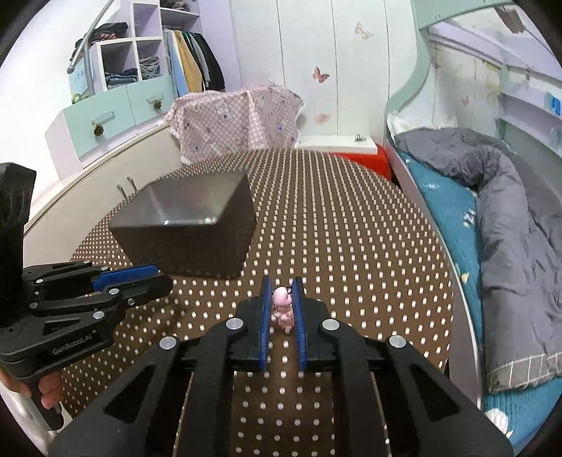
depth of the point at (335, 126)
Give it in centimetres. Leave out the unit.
150.7
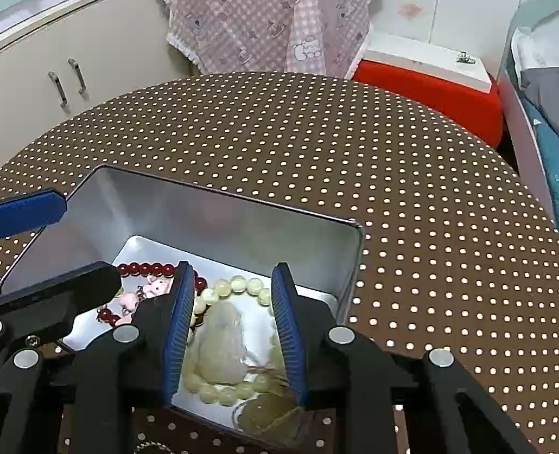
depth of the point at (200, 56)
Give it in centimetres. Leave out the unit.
98.2
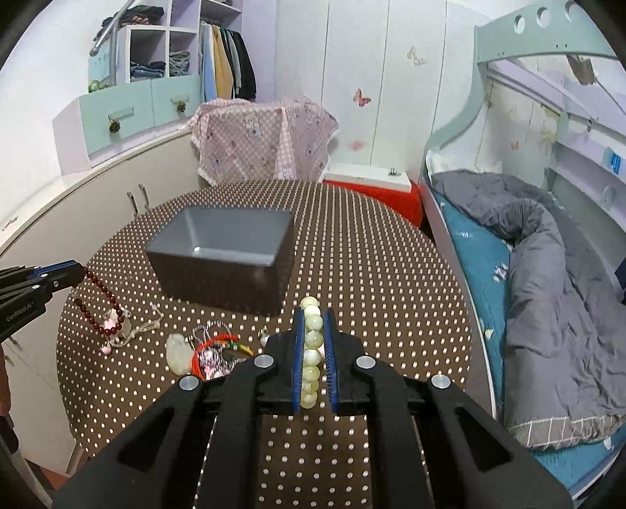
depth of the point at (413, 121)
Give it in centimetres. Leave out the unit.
137.7
